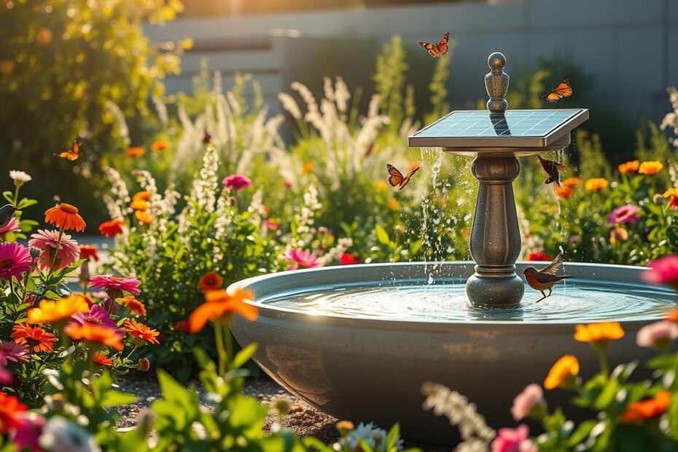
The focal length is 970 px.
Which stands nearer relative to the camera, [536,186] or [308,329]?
[308,329]

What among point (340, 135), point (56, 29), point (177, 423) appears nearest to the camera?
point (177, 423)

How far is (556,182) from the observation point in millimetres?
4246

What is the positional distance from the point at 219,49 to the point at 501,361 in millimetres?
26472

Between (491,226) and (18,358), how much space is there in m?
1.99

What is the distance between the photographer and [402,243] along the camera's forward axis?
6.94 meters

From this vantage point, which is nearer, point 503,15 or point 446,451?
point 446,451

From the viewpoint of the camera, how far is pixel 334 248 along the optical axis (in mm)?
6020

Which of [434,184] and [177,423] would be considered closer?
[177,423]

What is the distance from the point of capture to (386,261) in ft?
19.3

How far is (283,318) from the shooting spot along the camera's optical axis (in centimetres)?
348

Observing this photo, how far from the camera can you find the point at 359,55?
2631cm

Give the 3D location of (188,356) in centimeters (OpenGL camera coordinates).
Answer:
(-81, -70, -521)

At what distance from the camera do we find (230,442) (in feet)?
7.04

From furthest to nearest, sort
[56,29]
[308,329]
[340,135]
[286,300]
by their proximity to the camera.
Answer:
[56,29]
[340,135]
[286,300]
[308,329]

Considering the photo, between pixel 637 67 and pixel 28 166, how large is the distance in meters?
15.7

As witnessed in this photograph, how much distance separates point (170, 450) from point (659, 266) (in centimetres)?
116

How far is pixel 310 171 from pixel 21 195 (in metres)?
4.60

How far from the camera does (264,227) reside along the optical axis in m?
6.16

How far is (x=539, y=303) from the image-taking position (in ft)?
14.2

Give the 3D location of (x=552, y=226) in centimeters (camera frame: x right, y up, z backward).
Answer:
(146, 0, -665)

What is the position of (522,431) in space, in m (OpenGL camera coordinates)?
(0.38, -0.42, -1.99)

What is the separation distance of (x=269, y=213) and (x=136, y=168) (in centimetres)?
261
